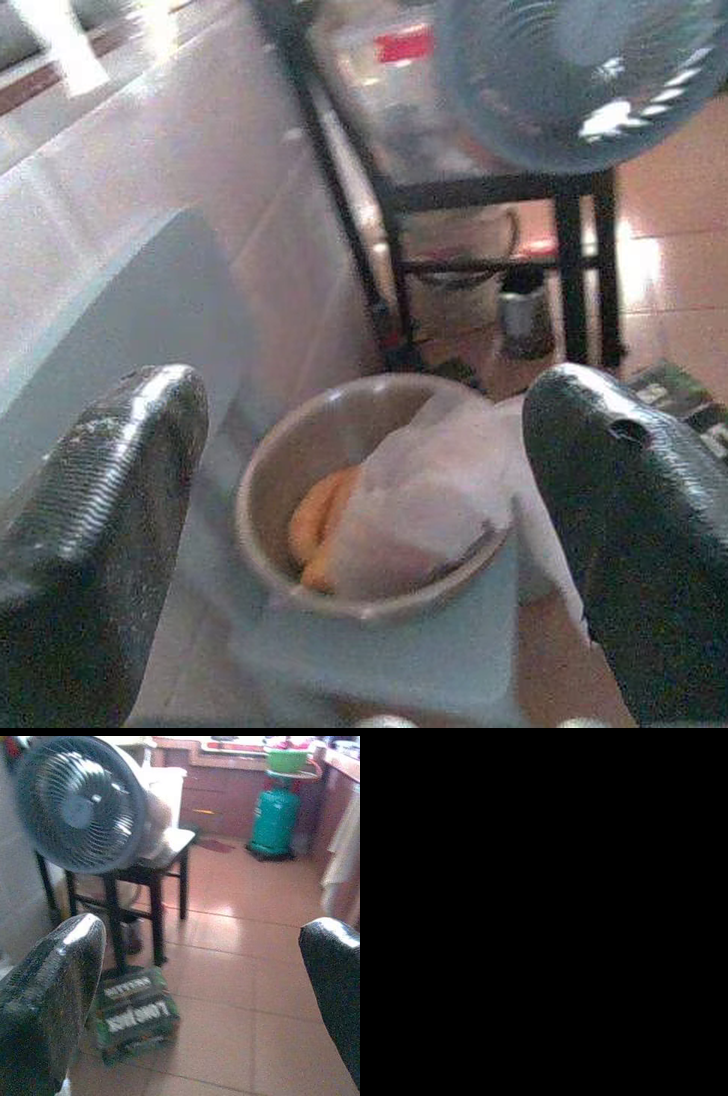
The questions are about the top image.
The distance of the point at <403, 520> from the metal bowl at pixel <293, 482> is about 19 cm.
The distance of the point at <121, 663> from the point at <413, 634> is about 55 cm.
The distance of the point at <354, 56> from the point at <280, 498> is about 59 cm.
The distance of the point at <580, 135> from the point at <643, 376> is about 44 cm.
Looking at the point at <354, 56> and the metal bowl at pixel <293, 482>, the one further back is the point at <354, 56>.
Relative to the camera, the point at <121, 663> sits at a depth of 7 cm.
